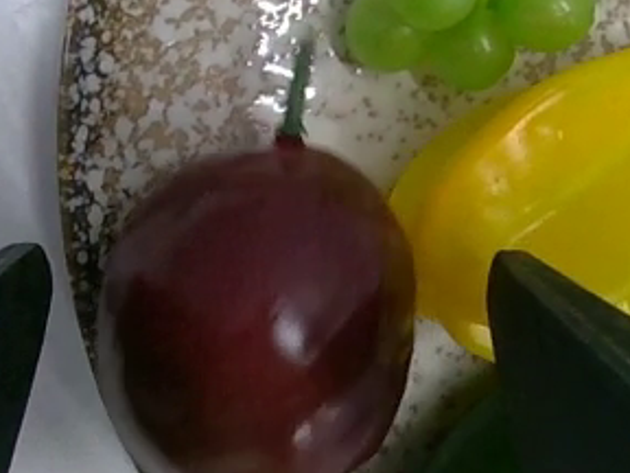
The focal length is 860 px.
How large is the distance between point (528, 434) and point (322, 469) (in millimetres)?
37

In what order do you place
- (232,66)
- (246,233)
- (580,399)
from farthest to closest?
1. (232,66)
2. (246,233)
3. (580,399)

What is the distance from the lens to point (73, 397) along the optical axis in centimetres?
18.7

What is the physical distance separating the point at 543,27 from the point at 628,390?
3.79 inches

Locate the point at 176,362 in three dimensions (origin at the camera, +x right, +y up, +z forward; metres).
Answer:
(-0.022, -0.020, 0.139)

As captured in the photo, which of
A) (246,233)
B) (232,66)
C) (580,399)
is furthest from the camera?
(232,66)

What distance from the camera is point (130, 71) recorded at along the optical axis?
16.4 cm

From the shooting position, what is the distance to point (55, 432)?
0.188 m

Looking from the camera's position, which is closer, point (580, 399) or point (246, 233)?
point (580, 399)

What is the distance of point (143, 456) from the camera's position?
15.2cm

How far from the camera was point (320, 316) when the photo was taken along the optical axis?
0.459 feet

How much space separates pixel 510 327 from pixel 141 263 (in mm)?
61

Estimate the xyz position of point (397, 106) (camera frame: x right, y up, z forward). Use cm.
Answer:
(1.8, 2.9, 19.2)

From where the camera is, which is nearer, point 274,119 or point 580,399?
point 580,399

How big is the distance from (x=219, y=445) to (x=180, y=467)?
0.40 inches

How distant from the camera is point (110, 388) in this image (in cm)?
15.1

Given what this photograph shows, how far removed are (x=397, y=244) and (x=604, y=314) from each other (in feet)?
0.164

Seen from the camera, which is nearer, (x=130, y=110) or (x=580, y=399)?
(x=580, y=399)

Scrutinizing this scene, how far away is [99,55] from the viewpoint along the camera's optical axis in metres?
0.159

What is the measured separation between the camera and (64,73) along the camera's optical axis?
0.513 feet

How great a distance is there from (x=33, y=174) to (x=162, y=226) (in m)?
0.044

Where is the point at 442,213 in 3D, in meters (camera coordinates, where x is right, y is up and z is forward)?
(0.025, 0.005, 0.166)

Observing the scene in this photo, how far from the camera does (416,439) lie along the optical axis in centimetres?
21.3
